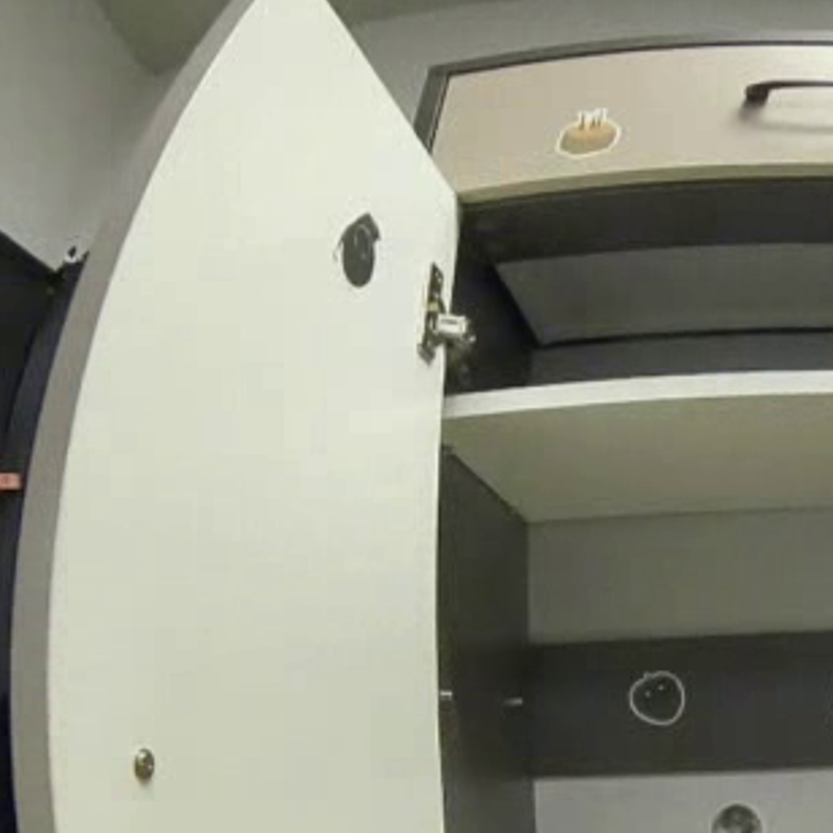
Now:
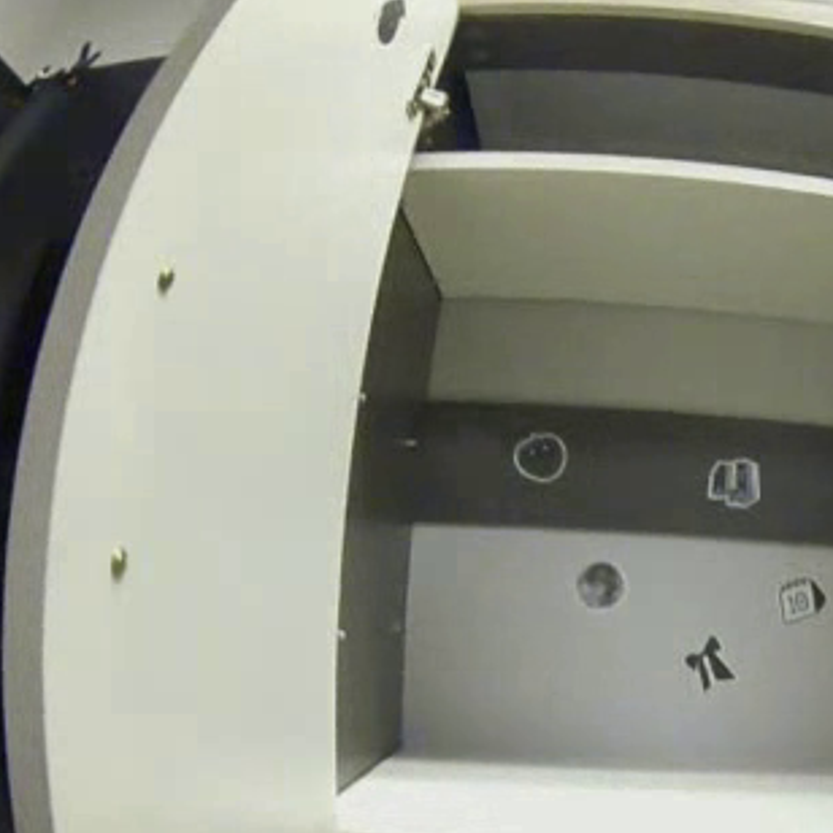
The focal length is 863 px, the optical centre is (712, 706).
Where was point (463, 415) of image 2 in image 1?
[569, 660]
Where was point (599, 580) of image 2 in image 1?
[734, 823]
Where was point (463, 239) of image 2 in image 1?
[530, 468]
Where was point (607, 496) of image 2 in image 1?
[732, 733]
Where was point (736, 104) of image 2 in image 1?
[795, 268]
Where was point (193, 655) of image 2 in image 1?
out of view
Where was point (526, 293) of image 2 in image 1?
[612, 511]
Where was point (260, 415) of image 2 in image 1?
[301, 823]
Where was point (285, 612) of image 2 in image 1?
out of view
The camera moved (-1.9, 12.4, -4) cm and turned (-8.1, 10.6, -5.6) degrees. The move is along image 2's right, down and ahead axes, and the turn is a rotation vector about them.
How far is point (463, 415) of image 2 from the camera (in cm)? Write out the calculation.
Same point in image 1: (569, 660)
Lens distortion: too large to triangulate
Depth: about 68.9 cm
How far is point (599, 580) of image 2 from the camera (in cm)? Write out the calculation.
Same point in image 1: (734, 823)
Lens distortion: too large to triangulate
Depth: about 73.0 cm
